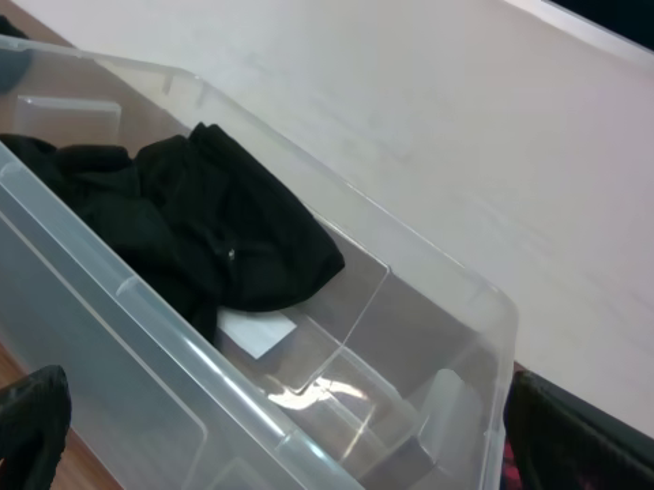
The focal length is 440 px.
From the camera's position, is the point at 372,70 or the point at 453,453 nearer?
the point at 453,453

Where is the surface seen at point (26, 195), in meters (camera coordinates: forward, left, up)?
(0.178, 0.129, 0.021)

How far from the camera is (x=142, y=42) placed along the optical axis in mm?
708

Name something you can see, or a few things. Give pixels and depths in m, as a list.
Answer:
- black garment [196,232]: 0.313 m
- container [128,291]: 0.168 m

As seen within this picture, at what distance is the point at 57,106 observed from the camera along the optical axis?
12.77 inches

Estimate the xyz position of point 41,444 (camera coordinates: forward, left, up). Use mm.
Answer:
(80, 55, -39)

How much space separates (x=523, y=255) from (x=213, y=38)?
552mm

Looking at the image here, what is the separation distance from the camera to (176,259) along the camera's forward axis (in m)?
0.290

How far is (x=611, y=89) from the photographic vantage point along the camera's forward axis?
53.9 centimetres

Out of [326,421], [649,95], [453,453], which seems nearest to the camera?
[453,453]

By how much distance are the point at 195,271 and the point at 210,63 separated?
0.496 m

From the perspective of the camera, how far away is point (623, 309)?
0.591 metres

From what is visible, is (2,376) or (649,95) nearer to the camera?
(2,376)

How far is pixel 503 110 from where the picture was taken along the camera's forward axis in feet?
1.890

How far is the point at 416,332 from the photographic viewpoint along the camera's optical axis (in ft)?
1.303

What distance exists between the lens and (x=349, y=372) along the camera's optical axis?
0.402 m

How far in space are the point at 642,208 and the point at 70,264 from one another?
618 mm

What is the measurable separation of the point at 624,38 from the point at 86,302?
2.004ft
